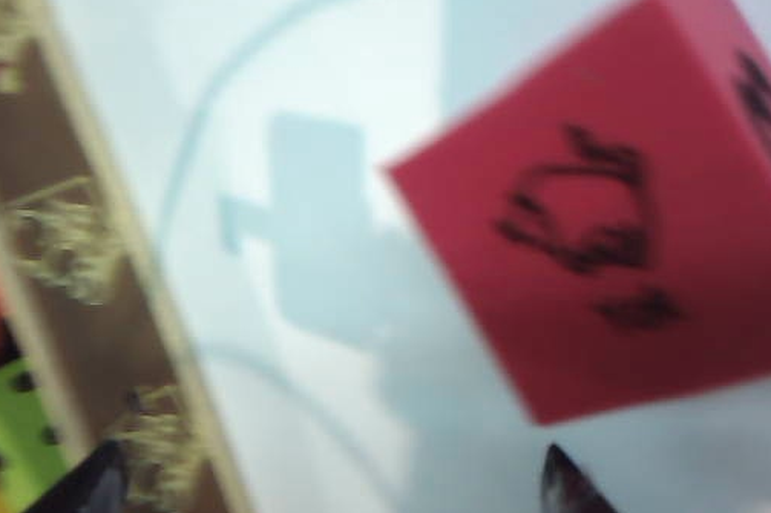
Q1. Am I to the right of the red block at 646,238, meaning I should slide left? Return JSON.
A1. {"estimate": false}

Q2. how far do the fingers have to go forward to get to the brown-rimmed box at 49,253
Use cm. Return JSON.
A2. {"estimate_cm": 11.1}

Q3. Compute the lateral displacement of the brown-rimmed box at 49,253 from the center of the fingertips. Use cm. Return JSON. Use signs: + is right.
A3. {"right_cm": -9.7}

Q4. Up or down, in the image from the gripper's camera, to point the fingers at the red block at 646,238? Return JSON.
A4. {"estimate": "up"}

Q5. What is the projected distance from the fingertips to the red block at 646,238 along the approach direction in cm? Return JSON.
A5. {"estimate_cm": 1.3}

